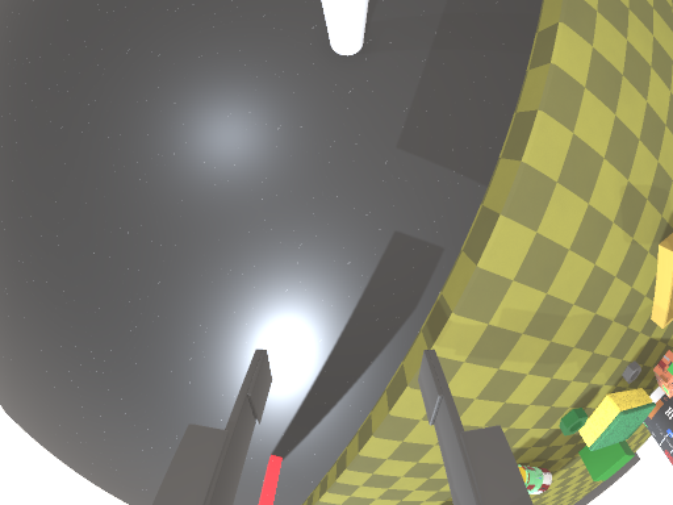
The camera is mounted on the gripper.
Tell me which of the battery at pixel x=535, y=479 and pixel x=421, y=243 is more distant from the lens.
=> Pixel x=421, y=243
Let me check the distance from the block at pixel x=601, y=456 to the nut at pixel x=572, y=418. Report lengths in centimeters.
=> 13.0 cm
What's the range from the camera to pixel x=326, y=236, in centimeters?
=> 87.0 cm
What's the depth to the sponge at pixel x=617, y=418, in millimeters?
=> 161 mm
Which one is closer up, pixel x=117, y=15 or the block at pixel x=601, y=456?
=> The block at pixel x=601, y=456
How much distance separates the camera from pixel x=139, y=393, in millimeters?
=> 1213 mm
